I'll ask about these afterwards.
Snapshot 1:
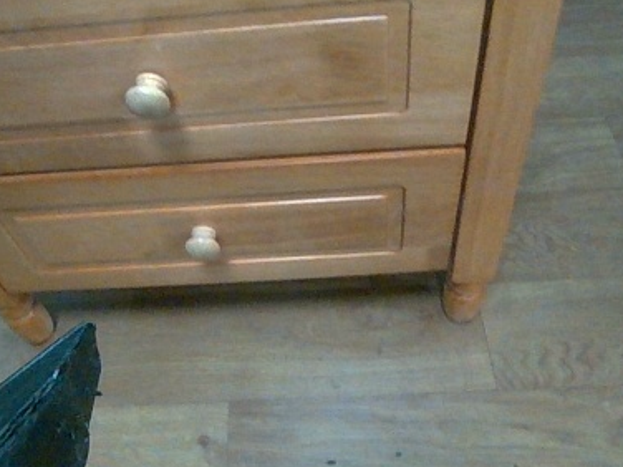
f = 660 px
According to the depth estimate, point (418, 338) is 627 mm from the camera.
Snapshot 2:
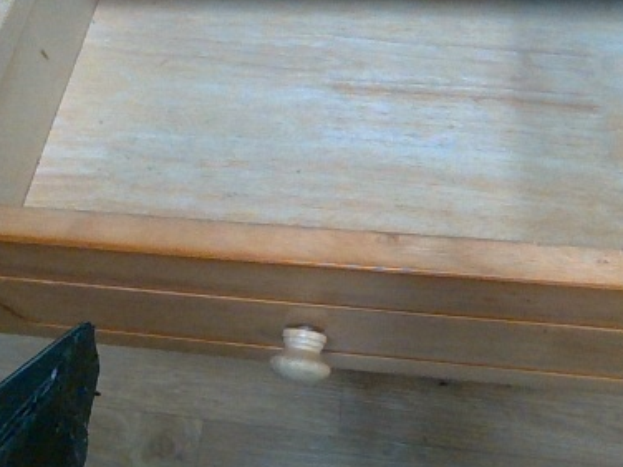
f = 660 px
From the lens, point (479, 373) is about 303 mm away.
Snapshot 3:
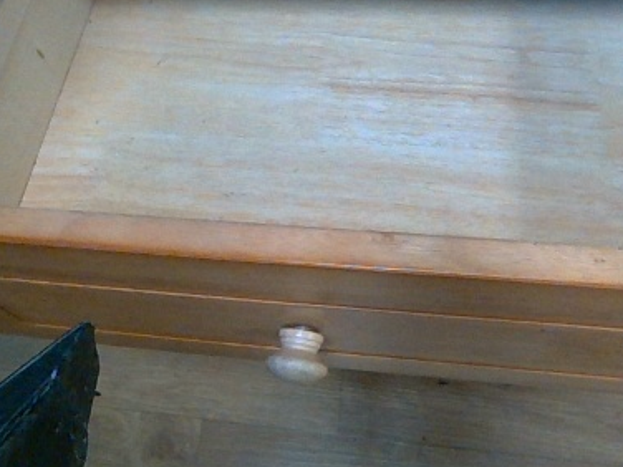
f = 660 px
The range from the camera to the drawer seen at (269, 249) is 211 mm.
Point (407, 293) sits 221 mm from the camera.
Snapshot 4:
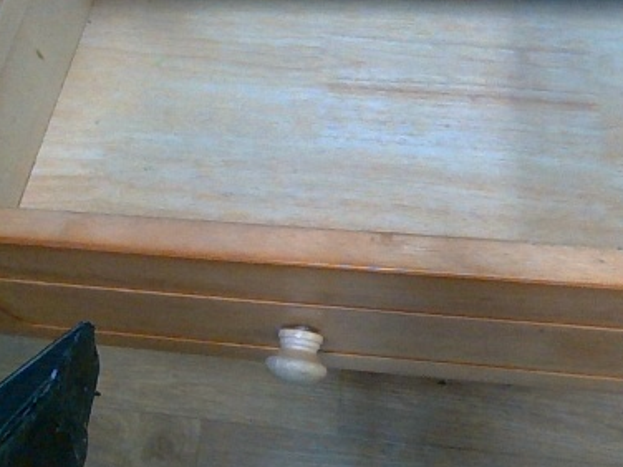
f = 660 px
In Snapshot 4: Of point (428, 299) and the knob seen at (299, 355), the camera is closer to point (428, 299).
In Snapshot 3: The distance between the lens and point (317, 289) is 226 mm.
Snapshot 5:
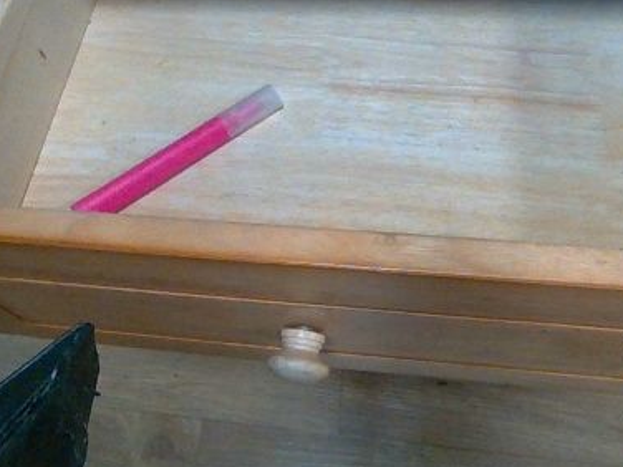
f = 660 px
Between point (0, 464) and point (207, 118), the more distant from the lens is point (207, 118).
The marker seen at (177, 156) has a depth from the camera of 340 mm.
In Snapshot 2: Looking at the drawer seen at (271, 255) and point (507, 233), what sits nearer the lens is the drawer seen at (271, 255).
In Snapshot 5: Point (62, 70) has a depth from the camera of 367 mm.
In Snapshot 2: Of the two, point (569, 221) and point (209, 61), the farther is point (209, 61).
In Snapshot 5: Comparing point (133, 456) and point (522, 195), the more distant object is point (133, 456).
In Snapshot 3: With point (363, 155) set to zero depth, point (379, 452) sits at 223 mm.
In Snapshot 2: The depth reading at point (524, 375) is 296 mm.
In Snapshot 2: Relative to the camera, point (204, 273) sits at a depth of 228 mm.
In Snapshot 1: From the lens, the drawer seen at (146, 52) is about 352 mm away.
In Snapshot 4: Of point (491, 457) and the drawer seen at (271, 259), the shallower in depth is the drawer seen at (271, 259).
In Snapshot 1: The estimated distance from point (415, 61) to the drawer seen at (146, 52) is 148 mm.
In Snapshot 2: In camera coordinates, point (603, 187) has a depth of 321 mm.
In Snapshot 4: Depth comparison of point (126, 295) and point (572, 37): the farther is point (572, 37).
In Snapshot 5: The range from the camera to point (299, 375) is 257 mm.
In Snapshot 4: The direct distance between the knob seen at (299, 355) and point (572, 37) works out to 237 mm.
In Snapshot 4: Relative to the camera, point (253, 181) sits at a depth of 339 mm.
